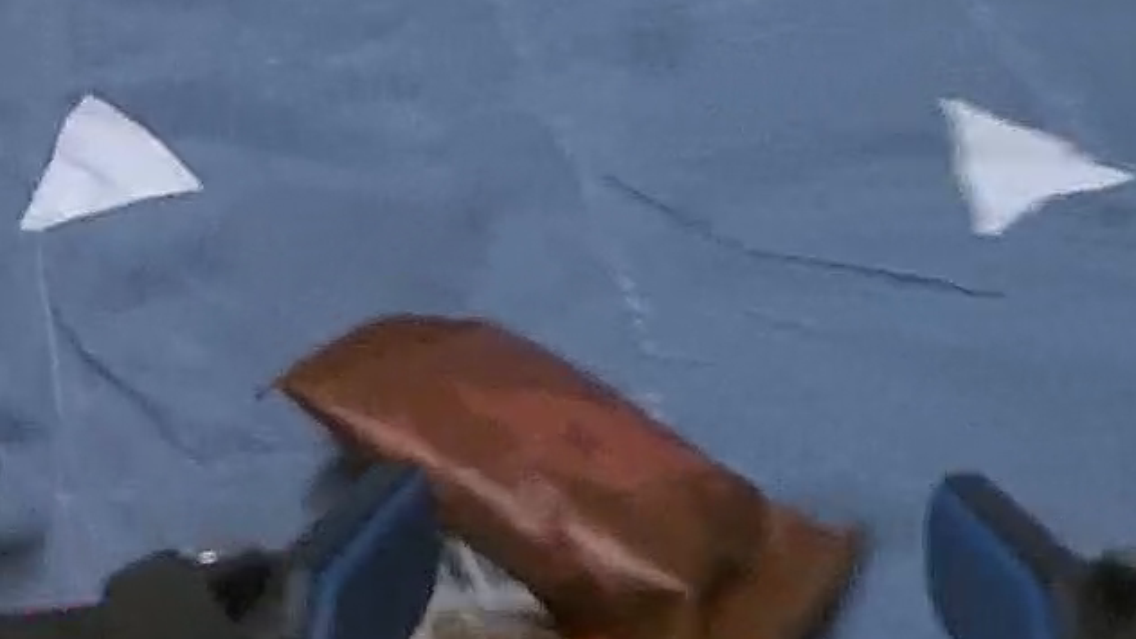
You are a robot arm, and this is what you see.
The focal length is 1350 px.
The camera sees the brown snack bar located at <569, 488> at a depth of 18.9 centimetres.
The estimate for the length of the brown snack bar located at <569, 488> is 8.8 centimetres.
